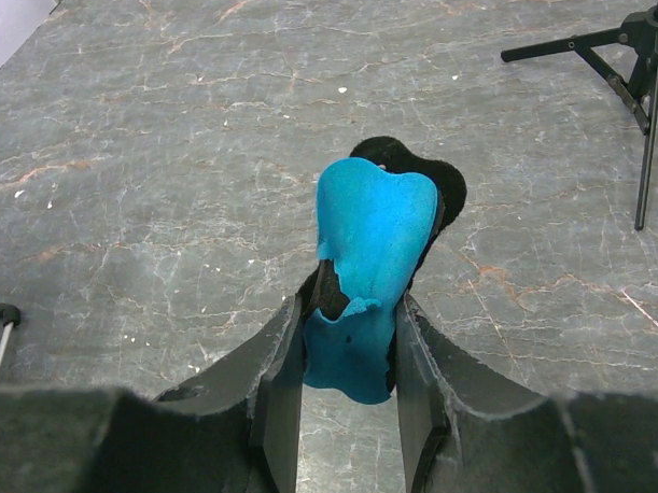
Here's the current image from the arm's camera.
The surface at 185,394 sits 0.074 m from the camera.
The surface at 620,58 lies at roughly 0.349 m from the camera.
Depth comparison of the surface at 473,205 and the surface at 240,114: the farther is the surface at 240,114.
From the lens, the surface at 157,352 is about 0.329 m away.
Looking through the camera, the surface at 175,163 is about 0.425 m away.
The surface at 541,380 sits 0.253 m from the camera.
